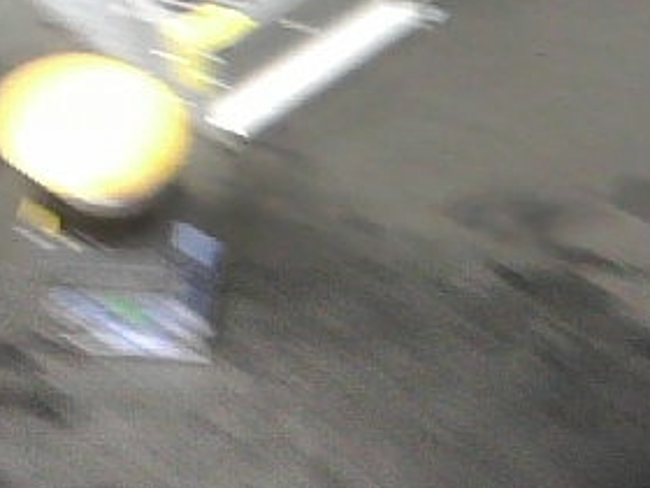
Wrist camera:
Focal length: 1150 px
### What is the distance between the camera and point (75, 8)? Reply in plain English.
Looks like 39.5 cm.

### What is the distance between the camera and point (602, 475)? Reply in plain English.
Looks like 29.4 cm.

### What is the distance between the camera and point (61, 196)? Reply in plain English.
Looks like 27.4 cm.

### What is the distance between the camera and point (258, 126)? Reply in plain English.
Looks like 37.8 cm.

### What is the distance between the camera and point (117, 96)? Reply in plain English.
Looks like 27.8 cm.

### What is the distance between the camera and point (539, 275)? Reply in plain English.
Looks like 33.7 cm.

